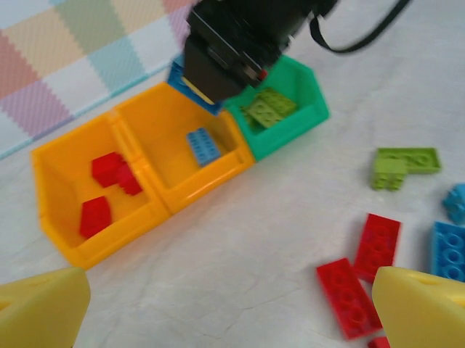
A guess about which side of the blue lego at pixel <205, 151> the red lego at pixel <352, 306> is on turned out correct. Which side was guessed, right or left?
right
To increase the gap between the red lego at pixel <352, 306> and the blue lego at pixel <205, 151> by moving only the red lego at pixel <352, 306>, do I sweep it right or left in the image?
right
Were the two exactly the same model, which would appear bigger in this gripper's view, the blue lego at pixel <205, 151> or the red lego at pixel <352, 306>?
the red lego
